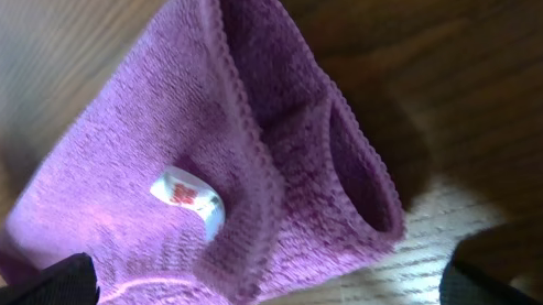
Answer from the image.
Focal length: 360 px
Input: How far from the camera would you say the surface at x=53, y=276 is?
Output: 3.0 inches, roughly.
Input: How far from the camera would you say the surface at x=325, y=93 is?
Output: 3.6 inches, roughly.
Input: How far from the camera would you say the surface at x=464, y=149 is?
Output: 3.6 inches, roughly.
Input: How far from the camera would you say the surface at x=541, y=84 is?
Output: 3.1 inches, roughly.
Input: How far from the camera would you say the surface at x=435, y=42 is?
Output: 3.6 inches, roughly.
Input: How far from the camera would you say the surface at x=459, y=166 is?
Output: 3.6 inches, roughly.
Input: How far is the surface at x=381, y=262 from me, looking through this camera?
Output: That's 4.3 inches.
